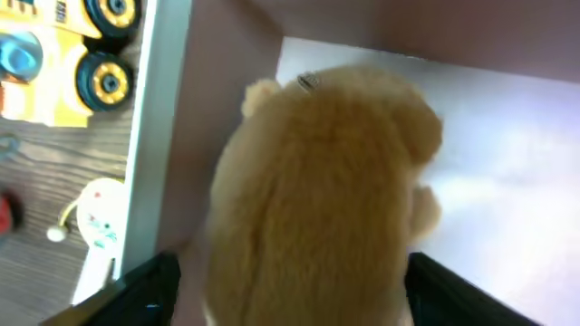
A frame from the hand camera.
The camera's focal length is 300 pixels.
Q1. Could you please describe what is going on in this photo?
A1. A fuzzy soft toy is in or above an open box with a pale bottom, with dark gripper fingers on either side of it at the lower edge. To the left, outside the box, a toy vehicle and a few other small items rest on a greyish wood-look surface. The picture is rather blurry.

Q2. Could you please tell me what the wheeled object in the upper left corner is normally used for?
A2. It is a toy vehicle, normally used by children for play.

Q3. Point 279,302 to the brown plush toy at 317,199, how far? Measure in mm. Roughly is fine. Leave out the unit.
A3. 27

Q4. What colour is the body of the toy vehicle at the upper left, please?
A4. The toy vehicle's body is mostly yellow.

